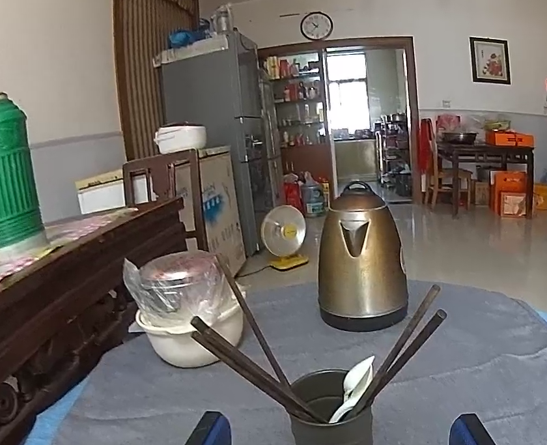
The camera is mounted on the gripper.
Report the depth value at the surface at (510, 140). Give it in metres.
3.367 metres
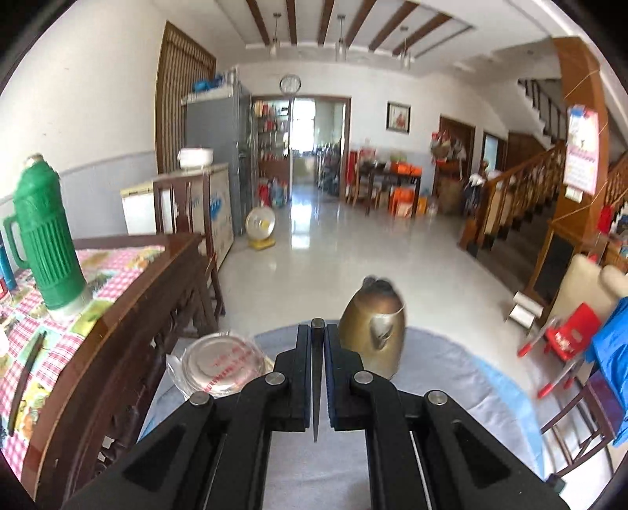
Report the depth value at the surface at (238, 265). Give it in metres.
2.112 metres
